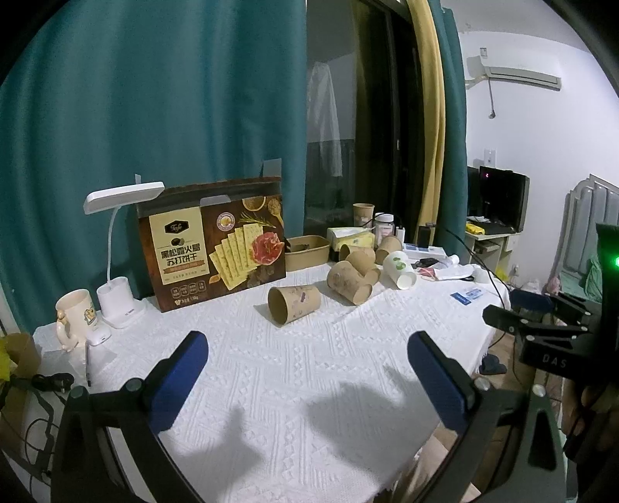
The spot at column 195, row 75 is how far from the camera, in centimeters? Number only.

39.1

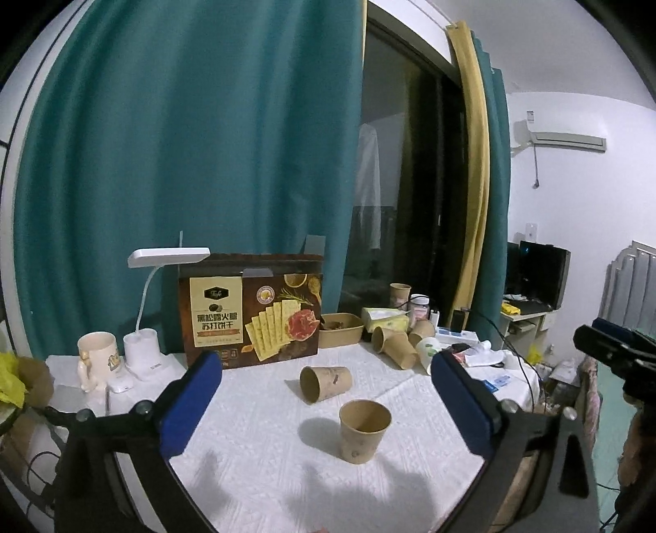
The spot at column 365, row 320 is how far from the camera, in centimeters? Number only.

72.5

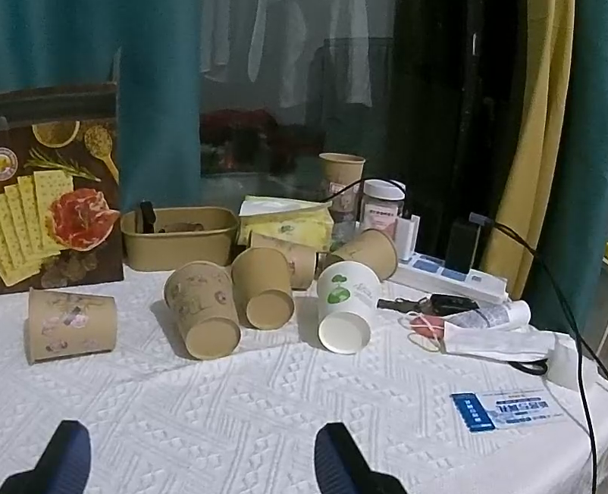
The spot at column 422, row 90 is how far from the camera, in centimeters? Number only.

123.0

